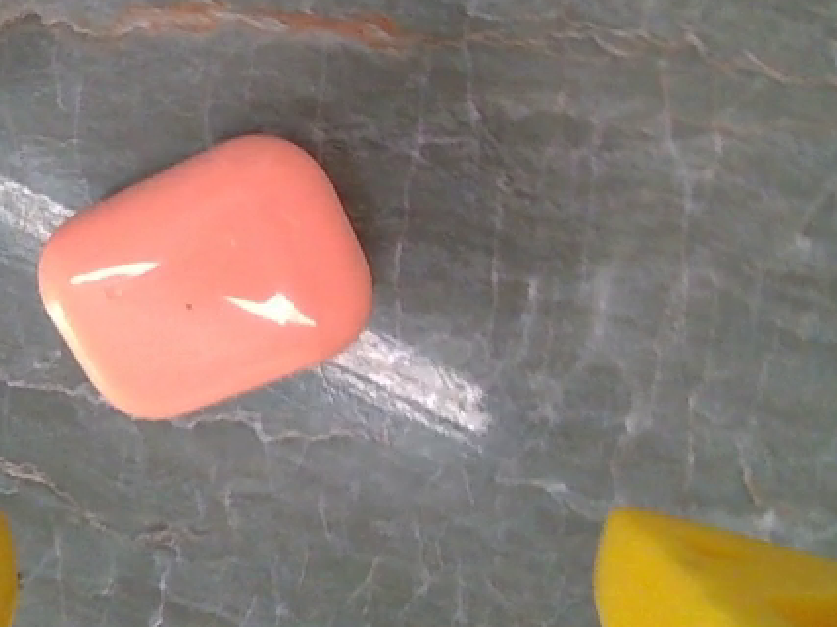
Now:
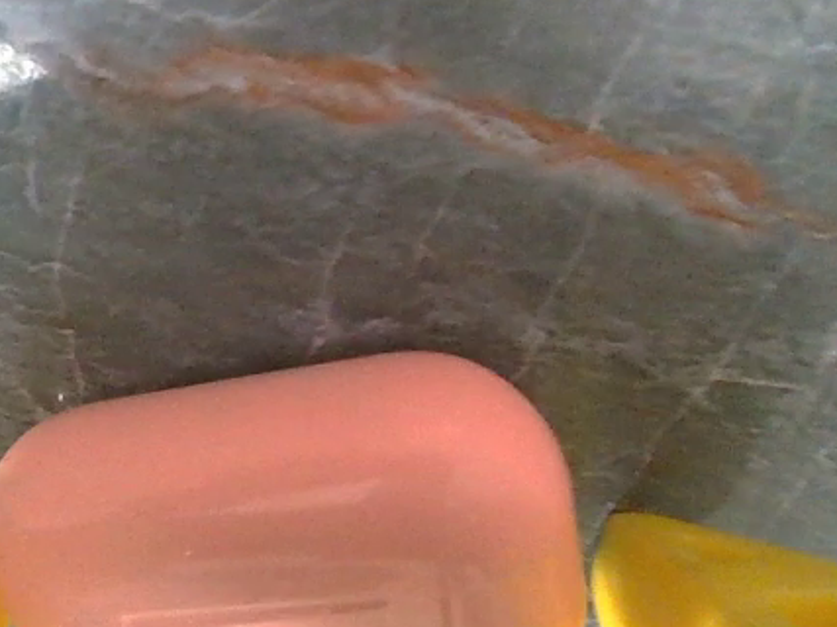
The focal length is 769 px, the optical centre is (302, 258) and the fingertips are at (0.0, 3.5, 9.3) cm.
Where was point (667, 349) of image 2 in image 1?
[388, 128]
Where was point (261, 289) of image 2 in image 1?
[175, 133]
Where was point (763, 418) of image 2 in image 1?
[457, 163]
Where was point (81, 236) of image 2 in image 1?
[85, 120]
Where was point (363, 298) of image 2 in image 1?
[226, 129]
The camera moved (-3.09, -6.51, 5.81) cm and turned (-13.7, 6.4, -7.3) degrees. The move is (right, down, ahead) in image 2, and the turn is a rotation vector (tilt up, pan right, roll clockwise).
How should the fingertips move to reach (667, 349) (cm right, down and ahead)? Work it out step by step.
In image 1: (388, 128)
Lens distortion: small
Without the rotation = (388, 128) rotated by (13.7, -6.4, 7.3) degrees = (334, -63)
Parallax in y = -63 − 349 = -412 px
Pixels from centre = -63 − 258 = -321 px
Depth = (focal length × move down − pixels from centre × move ahead) ÷ parallax = (769 × (-6.51) − (-321) × 5.81) ÷ (-412) = (-5006.19 − (-1865.01)) ÷ (-412) = -3141.18 ÷ (-412) = 7.6 cm
Right of the camera = (x − centre x) × depth ÷ focal length = (667 − 302) × 7.6 ÷ 769 = 3.6 cm
Down from the camera = (y − centre y) × depth ÷ focal length = (349 − 258) × 7.6 ÷ 769 = 0.9 cm
From the fingertips = (right, down, depth) − fingertips = (3.6, 0.9, 7.6) − (0.0, 3.5, 9.3) = (3.6, -2.6, -1.7) cm
Between the fingers? no
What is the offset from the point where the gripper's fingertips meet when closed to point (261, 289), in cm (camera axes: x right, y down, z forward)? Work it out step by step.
In image 1: (175, 133)
Lens distortion: small
Without the rotation = (175, 133) rotated by (13.7, -6.4, 7.3) degrees = (103, -96)
Parallax in y = -96 − 289 = -385 px
Pixels from centre = -96 − 258 = -354 px
Depth = (focal length × move down − pixels from centre × move ahead) ÷ parallax = (769 × (-6.51) − (-354) × 5.81) ÷ (-385) = (-5006.19 − (-2056.74)) ÷ (-385) = -2949.45 ÷ (-385) = 7.7 cm
Right of the camera = (x − centre x) × depth ÷ focal length = (261 − 302) × 7.7 ÷ 769 = -0.4 cm
Down from the camera = (y − centre y) × depth ÷ focal length = (289 − 258) × 7.7 ÷ 769 = 0.3 cm
From the fingertips = (right, down, depth) − fingertips = (-0.4, 0.3, 7.7) − (0.0, 3.5, 9.3) = (-0.4, -3.2, -1.6) cm
Between the fingers? no
